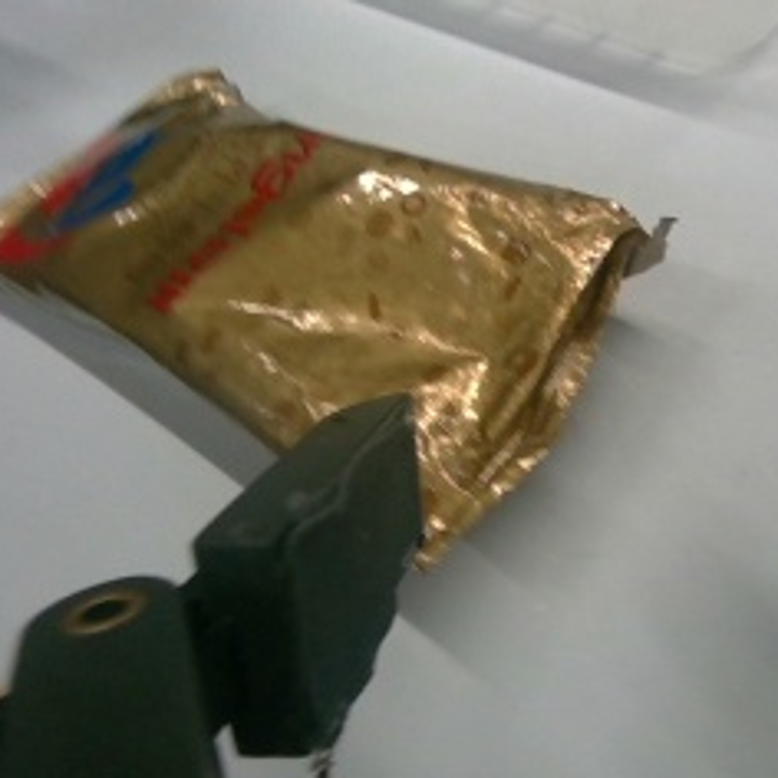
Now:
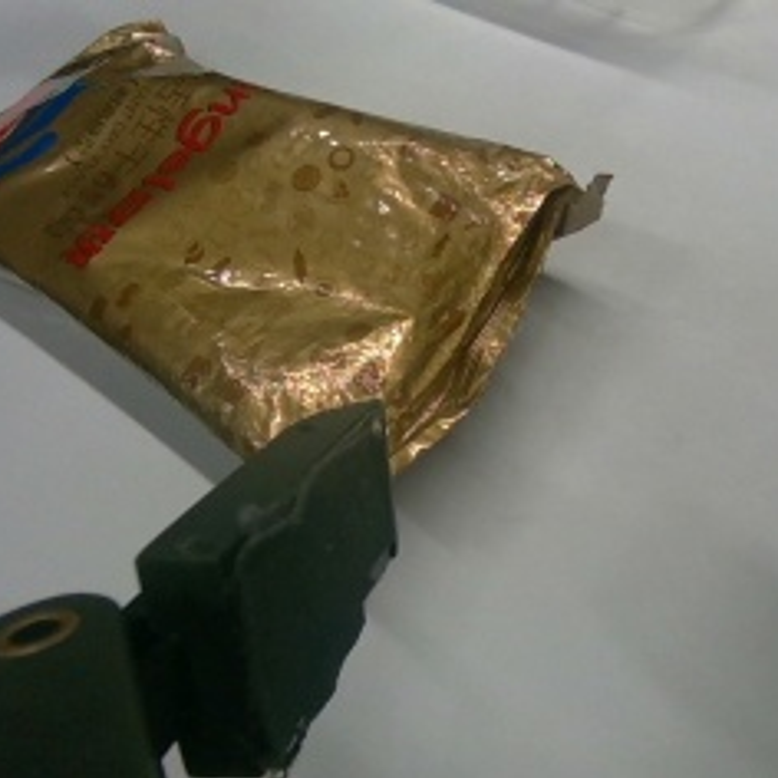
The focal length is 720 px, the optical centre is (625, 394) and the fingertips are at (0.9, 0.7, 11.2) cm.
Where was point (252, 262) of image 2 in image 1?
[328, 305]
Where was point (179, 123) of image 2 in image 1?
[253, 172]
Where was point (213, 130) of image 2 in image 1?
[286, 178]
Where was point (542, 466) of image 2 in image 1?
[612, 503]
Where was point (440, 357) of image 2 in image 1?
[515, 397]
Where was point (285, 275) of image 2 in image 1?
[361, 318]
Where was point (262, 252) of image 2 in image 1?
[337, 296]
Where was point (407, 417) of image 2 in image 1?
[486, 457]
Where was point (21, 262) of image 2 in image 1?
[103, 307]
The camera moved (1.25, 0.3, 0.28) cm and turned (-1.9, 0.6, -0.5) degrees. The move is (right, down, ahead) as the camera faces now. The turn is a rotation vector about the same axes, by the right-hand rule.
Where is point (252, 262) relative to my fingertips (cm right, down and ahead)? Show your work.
In image 1: (328, 305)
Lens distortion: small
With the camera's turn undone = (328, 305) rotated by (1.9, -0.6, 0.5) degrees = (319, 278)
Parallax in x = 319 − 252 = 67 px
Pixels from centre = 319 − 625 = -306 px
Depth = (focal length × move right − pixels from centre × move ahead) ÷ parallax = (720 × 1.25 − (-306) × 0.28) ÷ 67 = (900 − (-85.68)) ÷ 67 = 985.68 ÷ 67 = 14.7 cm
Right of the camera = (x − centre x) × depth ÷ focal length = (252 − 625) × 14.7 ÷ 720 = -7.6 cm
Down from the camera = (y − centre y) × depth ÷ focal length = (262 − 394) × 14.7 ÷ 720 = -2.7 cm
Offset = (right, down, depth) − fingertips = (-7.6, -2.7, 14.7) − (0.9, 0.7, 11.2) = (-8.5, -3.4, 3.5) cm
Between the fingers? no
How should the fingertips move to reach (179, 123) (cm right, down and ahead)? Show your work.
In image 1: (253, 172)
Lens distortion: small
With the camera's turn undone = (253, 172) rotated by (1.9, -0.6, 0.5) degrees = (241, 141)
Parallax in x = 241 − 179 = 62 px
Pixels from centre = 241 − 625 = -384 px
Depth = (focal length × move right − pixels from centre × move ahead) ÷ parallax = (720 × 1.25 − (-384) × 0.28) ÷ 62 = (900 − (-107.52)) ÷ 62 = 1007.52 ÷ 62 = 16.3 cm
Right of the camera = (x − centre x) × depth ÷ focal length = (179 − 625) × 16.3 ÷ 720 = -10.1 cm
Down from the camera = (y − centre y) × depth ÷ focal length = (123 − 394) × 16.3 ÷ 720 = -6.1 cm
Offset = (right, down, depth) − fingertips = (-10.1, -6.1, 16.3) − (0.9, 0.7, 11.2) = (-11.0, -6.8, 5.1) cm
Between the fingers? no
